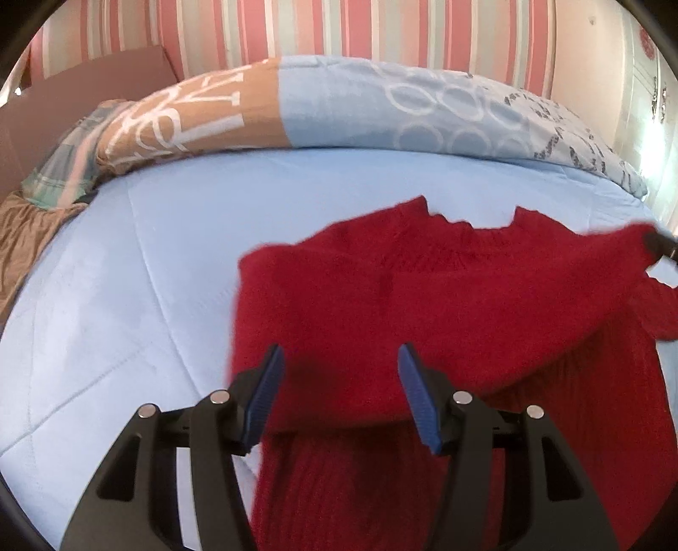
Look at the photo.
Camera-to-rolled quilt at 339,110 range? No need to be exact.
38 cm
Which is the far one, the light blue sheet at 148,296 or the red knitted sweater at 423,305?
the light blue sheet
I'm trying to figure out if the spot at 347,394 or the spot at 479,136 is closer to the camera. Which?
the spot at 347,394
depth of the spot at 135,306 relative to the spot at 451,429, how much more
No need to be exact.
13 cm
